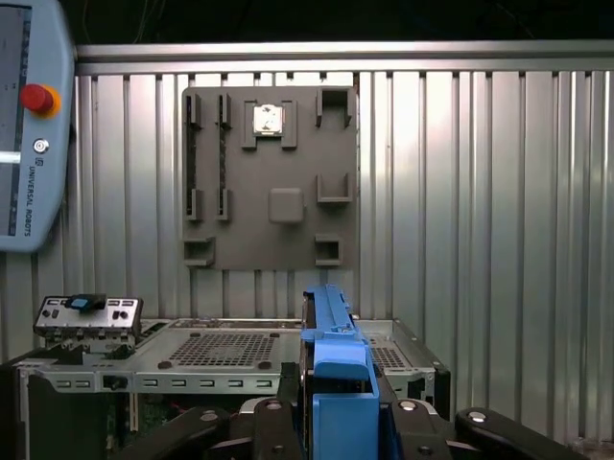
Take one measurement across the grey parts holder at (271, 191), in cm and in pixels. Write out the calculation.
Real size ≈ 21.6 cm
Edge pixels: (270, 87), (270, 269)
Size in pixels = 269 - 87 = 182 px
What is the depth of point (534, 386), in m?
0.46
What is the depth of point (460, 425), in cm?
10.6
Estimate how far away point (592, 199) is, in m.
0.46
